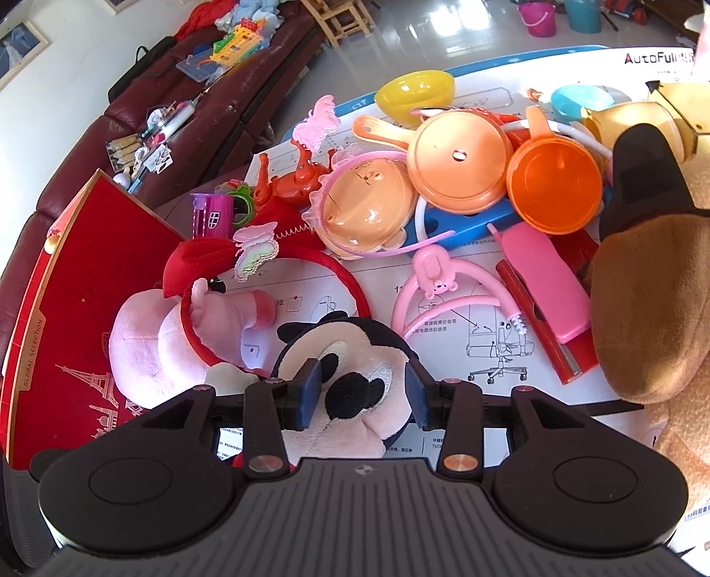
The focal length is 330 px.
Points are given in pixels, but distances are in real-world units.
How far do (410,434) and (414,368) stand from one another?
130 mm

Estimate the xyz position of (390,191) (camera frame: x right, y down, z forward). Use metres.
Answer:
(0.023, -0.082, 0.275)

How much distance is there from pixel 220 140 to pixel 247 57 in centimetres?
79.6

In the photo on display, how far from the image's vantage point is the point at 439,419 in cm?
9.0

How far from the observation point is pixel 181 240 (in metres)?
0.45

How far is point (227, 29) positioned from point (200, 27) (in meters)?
0.23

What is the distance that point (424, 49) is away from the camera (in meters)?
1.50

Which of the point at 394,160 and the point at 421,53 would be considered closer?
the point at 394,160

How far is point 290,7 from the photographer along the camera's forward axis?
180.8cm

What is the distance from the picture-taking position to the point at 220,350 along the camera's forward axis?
0.818ft

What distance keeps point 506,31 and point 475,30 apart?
0.687 feet

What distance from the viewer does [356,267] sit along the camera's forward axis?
1.014 feet

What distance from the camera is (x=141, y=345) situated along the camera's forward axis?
0.846 feet

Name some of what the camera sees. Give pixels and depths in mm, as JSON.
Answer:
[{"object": "orange cup", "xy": [554, 186], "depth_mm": 186}, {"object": "brown plush", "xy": [643, 310], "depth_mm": 118}, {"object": "orange pot lid", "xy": [461, 160], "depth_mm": 233}, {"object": "red box", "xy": [80, 284], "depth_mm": 287}, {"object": "pink toy phone", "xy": [550, 284], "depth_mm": 195}]

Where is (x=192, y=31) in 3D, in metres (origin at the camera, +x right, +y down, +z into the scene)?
(-1.335, -1.994, 1.732)

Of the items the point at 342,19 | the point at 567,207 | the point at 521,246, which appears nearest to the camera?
the point at 567,207

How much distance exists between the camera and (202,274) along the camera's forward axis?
10.94 inches

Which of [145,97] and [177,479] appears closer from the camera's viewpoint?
[177,479]
